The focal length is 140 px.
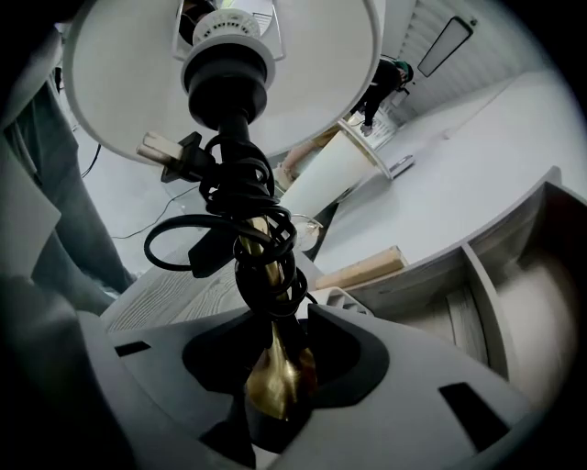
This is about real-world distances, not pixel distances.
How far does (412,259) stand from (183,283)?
0.578 m

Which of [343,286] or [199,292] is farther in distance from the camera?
[343,286]

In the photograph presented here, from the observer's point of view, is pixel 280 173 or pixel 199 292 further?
pixel 280 173

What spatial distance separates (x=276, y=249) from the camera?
0.082 m

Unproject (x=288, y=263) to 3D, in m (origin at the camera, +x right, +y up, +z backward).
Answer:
(-0.003, -0.021, -0.091)

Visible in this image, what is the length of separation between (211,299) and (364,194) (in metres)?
1.404

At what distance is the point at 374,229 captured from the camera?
25.61 inches

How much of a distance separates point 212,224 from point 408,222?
66.1 cm

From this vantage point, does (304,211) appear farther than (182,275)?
Yes

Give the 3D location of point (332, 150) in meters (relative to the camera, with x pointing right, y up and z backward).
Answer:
(0.228, 0.471, -0.703)

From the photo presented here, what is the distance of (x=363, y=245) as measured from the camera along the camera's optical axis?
626 millimetres

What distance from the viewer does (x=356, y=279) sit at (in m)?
0.283

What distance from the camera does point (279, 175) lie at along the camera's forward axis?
4.358 feet

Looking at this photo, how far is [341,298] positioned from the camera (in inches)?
11.47

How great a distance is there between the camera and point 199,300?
205 millimetres

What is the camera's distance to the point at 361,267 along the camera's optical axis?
278mm

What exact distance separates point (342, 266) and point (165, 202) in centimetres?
101.1
